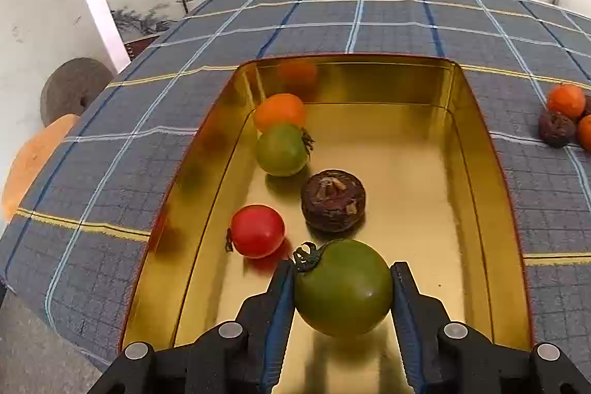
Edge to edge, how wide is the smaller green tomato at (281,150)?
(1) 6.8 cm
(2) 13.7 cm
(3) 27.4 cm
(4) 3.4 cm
(4)
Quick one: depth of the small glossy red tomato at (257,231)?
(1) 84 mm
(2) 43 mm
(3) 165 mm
(3)
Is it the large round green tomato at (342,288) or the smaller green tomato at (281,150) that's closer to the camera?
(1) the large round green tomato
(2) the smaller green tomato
(1)
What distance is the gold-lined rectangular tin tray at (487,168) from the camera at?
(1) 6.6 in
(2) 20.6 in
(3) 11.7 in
(1)
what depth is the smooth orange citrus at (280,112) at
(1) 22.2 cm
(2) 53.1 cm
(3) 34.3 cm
(1)
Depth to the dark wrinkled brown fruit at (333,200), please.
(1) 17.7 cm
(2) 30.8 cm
(1)
